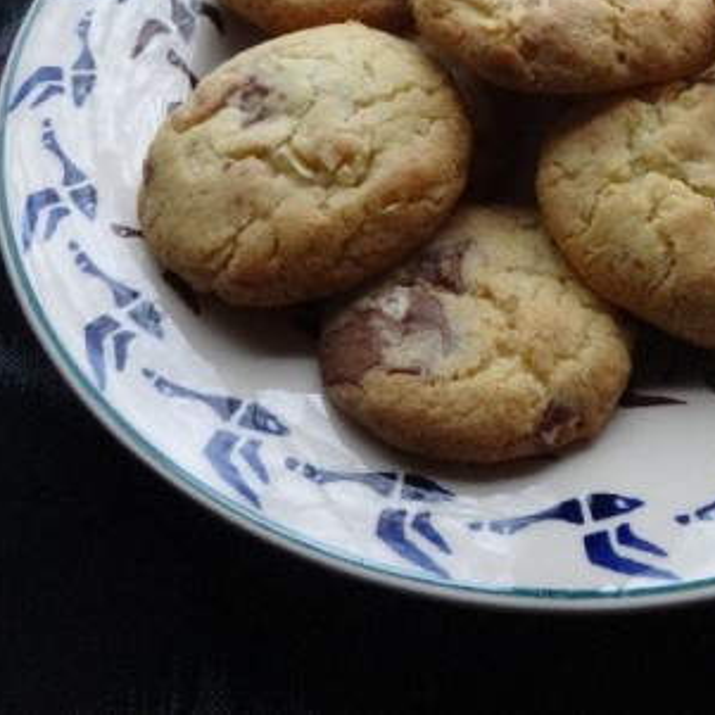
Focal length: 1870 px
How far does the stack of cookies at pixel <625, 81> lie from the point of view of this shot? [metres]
~0.392 m.
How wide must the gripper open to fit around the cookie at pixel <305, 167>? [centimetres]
~7.1 cm.
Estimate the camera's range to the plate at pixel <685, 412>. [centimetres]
~38.0 cm.
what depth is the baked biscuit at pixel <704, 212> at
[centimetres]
~38.4 cm.
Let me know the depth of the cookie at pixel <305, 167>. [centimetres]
~38.7 cm.
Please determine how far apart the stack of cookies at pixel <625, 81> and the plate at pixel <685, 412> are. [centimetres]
~7.0 cm.
